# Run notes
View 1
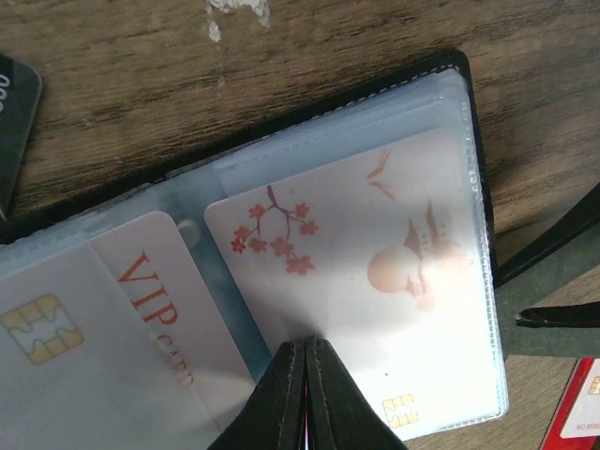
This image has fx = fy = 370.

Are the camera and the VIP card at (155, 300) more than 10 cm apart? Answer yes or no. no
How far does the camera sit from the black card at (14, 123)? 6.6 cm
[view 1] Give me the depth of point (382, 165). 7.6 cm
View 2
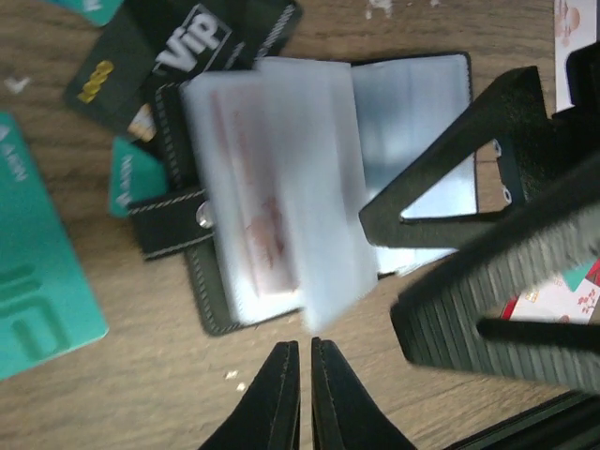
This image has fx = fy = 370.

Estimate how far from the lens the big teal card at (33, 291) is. 12.9 cm
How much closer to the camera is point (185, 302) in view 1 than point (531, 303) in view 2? 16.8 cm
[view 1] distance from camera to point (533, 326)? 9.5 cm
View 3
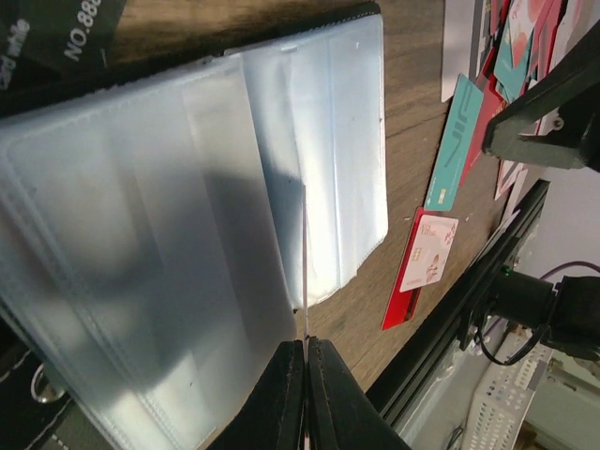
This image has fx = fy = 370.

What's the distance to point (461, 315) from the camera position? 40.9 cm
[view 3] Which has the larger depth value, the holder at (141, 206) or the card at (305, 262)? the card
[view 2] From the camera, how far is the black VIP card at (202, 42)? 13.8 cm
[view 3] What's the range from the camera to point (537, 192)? 61.5 cm
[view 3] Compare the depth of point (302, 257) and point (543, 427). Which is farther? point (543, 427)
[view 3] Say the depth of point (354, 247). 15.4 cm
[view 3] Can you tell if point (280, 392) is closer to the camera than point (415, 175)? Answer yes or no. yes
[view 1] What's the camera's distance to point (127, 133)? 7.3 cm
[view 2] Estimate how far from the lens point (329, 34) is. 15.9 cm
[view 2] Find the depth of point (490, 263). 6.4 cm
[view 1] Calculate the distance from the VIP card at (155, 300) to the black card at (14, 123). 4.1 cm
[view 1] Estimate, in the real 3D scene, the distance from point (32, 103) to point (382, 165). 6.7 cm
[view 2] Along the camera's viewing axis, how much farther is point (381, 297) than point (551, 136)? 6.7 cm
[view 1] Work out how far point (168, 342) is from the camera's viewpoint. 7.3 cm
